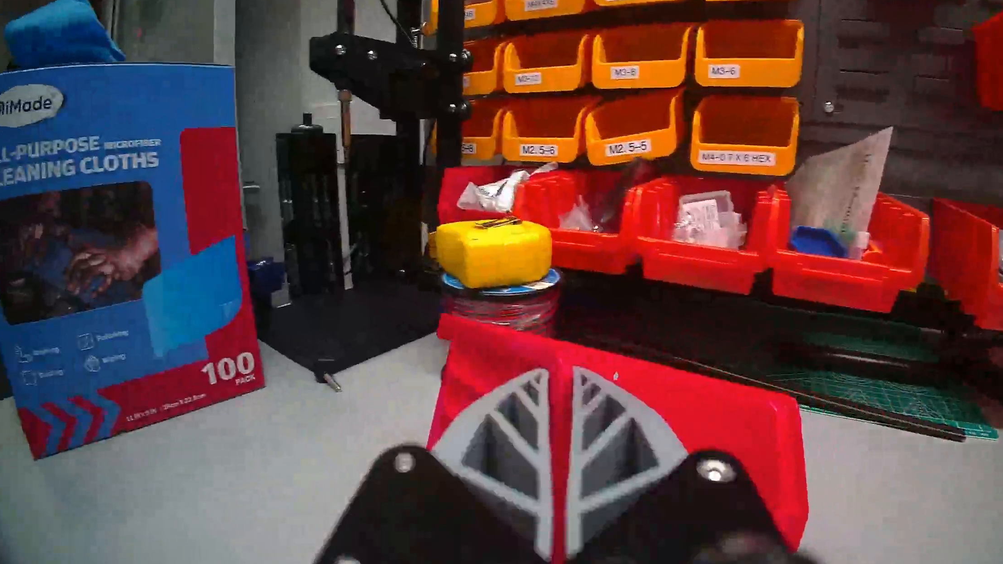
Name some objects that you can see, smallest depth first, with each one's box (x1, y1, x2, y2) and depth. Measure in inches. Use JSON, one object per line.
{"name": "red plastic bin", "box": [757, 185, 929, 313], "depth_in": 11.3}
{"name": "yellow storage bin", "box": [434, 217, 552, 289], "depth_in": 11.8}
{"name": "red plastic bin", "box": [513, 170, 639, 275], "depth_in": 15.5}
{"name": "yellow storage bin", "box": [695, 20, 804, 88], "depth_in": 16.5}
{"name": "yellow storage bin", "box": [690, 94, 799, 176], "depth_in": 17.6}
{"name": "yellow storage bin", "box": [591, 24, 695, 89], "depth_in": 17.8}
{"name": "yellow storage bin", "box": [585, 89, 685, 165], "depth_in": 18.5}
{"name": "yellow storage bin", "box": [502, 30, 591, 93], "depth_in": 19.2}
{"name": "yellow storage bin", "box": [502, 95, 599, 163], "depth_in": 19.5}

